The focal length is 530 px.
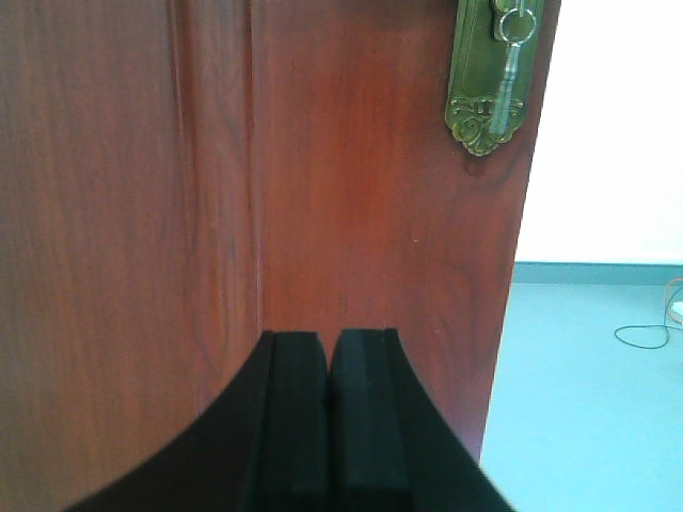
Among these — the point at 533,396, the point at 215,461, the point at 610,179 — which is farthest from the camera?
the point at 610,179

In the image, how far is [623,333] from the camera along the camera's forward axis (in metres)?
2.307

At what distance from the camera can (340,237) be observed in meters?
0.460

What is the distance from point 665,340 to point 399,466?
2.642m

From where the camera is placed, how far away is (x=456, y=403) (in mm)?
486

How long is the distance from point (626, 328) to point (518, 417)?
912mm

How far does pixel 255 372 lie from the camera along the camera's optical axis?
0.094m

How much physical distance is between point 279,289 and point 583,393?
182.0 cm

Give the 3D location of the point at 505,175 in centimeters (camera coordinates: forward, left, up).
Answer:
(41.9, -14.0, 4.5)

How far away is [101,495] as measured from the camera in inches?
2.60

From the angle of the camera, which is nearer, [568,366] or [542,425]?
[542,425]

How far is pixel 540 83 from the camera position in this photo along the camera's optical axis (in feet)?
1.328

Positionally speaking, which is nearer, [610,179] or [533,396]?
[533,396]

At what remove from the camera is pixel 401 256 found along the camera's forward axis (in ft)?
1.520

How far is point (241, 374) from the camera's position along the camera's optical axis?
3.68 inches

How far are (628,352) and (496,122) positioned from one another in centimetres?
214.9

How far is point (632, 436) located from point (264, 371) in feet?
6.533

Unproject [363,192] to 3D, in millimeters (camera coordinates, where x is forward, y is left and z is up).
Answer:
(442, -29, 34)

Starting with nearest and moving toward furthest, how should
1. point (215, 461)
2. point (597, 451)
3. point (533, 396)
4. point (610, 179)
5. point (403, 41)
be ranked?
point (215, 461)
point (403, 41)
point (597, 451)
point (533, 396)
point (610, 179)

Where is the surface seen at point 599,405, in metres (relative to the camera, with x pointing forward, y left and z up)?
(1.843, -0.937, -0.601)

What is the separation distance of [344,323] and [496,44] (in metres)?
0.260

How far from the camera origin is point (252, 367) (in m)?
0.096

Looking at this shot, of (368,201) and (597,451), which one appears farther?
(597,451)
